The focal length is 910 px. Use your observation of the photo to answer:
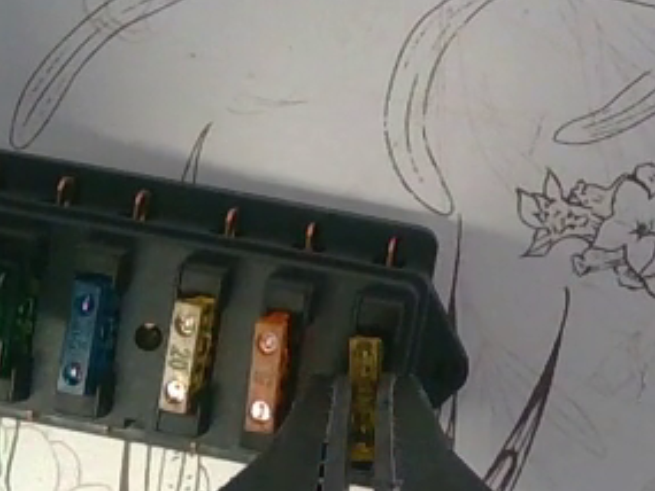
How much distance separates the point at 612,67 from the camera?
0.570 ft

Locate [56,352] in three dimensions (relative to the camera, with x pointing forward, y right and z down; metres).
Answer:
(0.160, -0.047, 0.019)

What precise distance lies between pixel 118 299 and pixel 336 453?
6.6cm

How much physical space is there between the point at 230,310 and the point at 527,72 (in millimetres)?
74

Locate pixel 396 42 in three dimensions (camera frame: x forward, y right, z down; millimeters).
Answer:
(178, 14, -39)

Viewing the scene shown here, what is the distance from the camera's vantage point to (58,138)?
0.610 ft

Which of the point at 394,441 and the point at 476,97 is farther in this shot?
the point at 476,97

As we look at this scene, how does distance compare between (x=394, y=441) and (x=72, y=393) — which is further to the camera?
(x=72, y=393)

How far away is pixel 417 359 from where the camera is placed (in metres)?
0.162

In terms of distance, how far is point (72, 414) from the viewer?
158 mm

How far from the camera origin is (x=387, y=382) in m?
0.140

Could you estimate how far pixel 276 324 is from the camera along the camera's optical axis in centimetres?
15.3

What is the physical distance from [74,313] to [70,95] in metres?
0.051

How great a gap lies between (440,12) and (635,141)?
4.5 cm

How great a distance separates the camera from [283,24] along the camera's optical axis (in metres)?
0.180

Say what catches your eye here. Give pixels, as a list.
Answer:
- yellow fuse [366, 375]

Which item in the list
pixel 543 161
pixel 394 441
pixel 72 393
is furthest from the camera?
pixel 543 161

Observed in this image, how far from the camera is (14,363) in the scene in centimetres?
15.8
